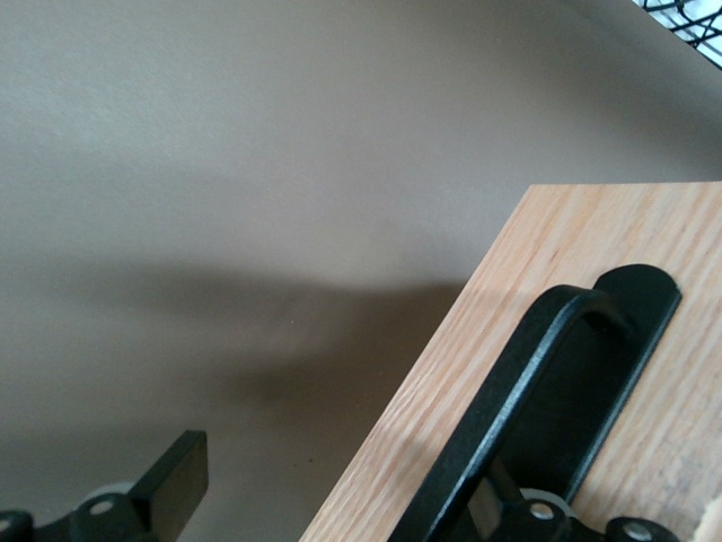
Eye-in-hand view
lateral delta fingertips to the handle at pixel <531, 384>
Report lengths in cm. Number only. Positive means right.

+6.1

